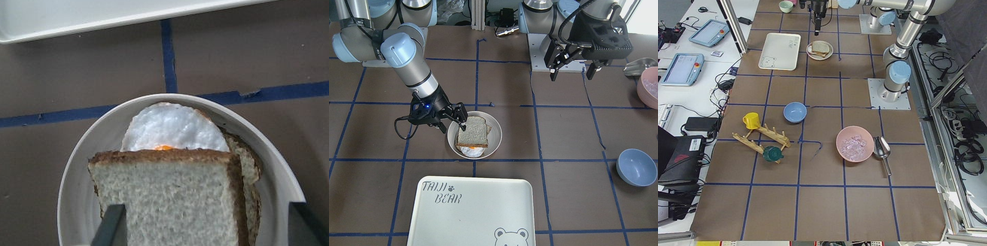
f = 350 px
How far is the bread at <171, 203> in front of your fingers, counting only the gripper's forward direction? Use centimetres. ~6.8 centimeters
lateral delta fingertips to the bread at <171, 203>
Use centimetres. left by 1.8 centimeters
